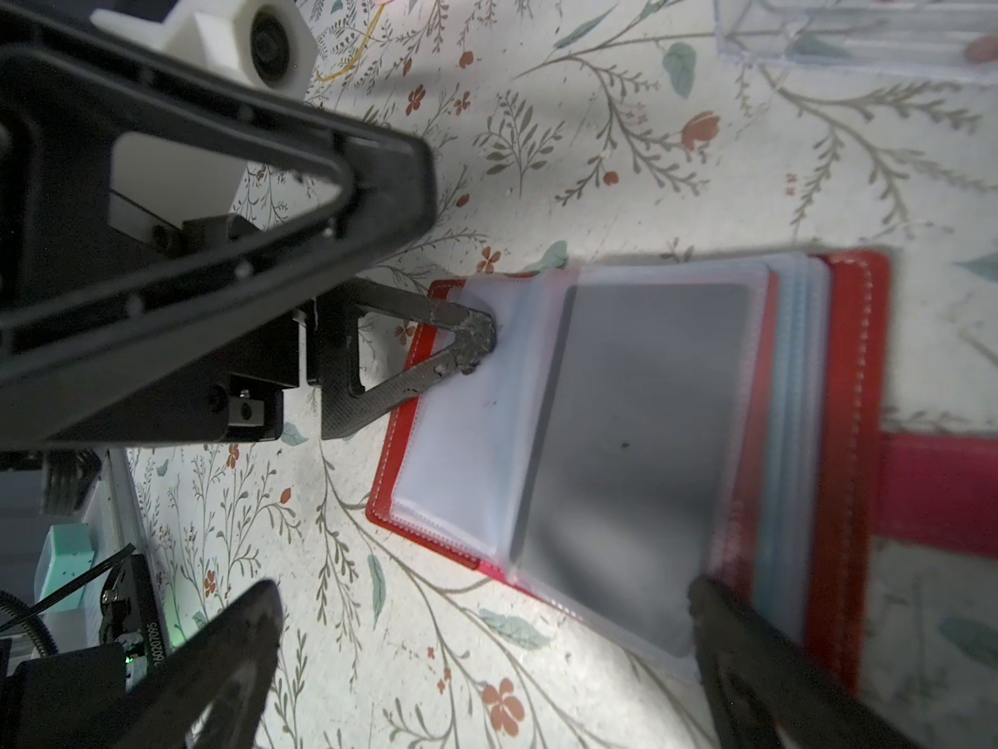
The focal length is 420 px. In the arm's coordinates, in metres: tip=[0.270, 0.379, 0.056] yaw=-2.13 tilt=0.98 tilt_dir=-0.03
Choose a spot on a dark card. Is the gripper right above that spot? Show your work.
Dark card: pixel (646, 421)
Where the gripper would land: (568, 589)
Error right in the image ≈ 0.027 m
Error up in the image ≈ 0.043 m
Image right, in the arm's axes = (cos(yaw), sin(yaw)) = (cos(-2.13), sin(-2.13)) = (-0.531, -0.848)
Image up, in the arm's axes = (-sin(yaw), cos(yaw)) = (0.848, -0.531)
Move = error right × image right + error up × image up = 0.027 × (-0.531, -0.848) + 0.043 × (0.848, -0.531) = (0.022, -0.046) m
Goal = tip + move = (0.270, 0.379) + (0.022, -0.046) = (0.292, 0.333) m
Length of the move = √(0.022² + (-0.046)²) = 0.051 m
Lined up (within 0.02 m)? 0.051 ≥ 0.02, so no
